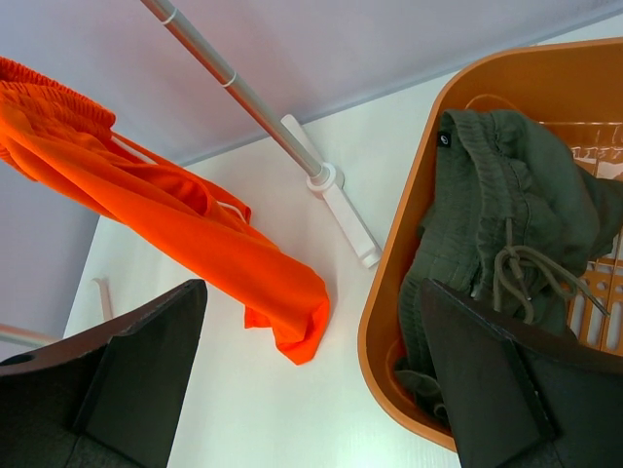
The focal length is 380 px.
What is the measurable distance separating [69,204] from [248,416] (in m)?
0.717

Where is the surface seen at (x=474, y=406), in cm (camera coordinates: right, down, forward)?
(4.2, 4.4, 10.0)

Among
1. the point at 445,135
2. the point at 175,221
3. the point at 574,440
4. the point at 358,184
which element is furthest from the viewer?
the point at 358,184

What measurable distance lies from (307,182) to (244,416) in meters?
0.372

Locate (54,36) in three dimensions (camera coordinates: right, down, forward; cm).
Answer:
(-42.1, -32.5, 60.9)

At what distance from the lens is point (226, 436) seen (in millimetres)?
541

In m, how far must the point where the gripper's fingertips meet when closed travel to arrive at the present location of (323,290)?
0.382

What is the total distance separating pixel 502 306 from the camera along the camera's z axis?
30.7 cm

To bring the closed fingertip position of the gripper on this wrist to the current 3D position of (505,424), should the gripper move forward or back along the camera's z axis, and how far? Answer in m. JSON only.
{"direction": "back", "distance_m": 0.065}

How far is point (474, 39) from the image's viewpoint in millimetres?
604

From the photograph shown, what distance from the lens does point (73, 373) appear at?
69mm

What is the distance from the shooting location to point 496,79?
1.365 feet

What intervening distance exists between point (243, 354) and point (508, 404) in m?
0.545

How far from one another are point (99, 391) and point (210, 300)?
0.605m

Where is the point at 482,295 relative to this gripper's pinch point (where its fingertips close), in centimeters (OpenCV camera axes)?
(13.9, 2.8, 16.3)

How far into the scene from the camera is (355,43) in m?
0.613

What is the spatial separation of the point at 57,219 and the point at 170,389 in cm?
96.3

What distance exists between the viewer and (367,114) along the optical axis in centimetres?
67.5

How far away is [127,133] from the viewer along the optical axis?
809mm

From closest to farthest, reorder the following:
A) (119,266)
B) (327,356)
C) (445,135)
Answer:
(445,135)
(327,356)
(119,266)

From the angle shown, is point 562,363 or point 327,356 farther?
point 327,356

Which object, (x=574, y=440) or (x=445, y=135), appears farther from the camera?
(x=445, y=135)

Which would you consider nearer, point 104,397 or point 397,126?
point 104,397

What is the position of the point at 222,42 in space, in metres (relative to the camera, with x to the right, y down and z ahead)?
(-0.151, -0.318, 0.614)

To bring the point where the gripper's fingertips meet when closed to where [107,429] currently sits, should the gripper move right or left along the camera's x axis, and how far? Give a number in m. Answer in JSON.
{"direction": "left", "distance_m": 0.043}

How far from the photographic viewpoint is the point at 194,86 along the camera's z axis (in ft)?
2.278

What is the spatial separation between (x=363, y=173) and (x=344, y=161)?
1.90 inches
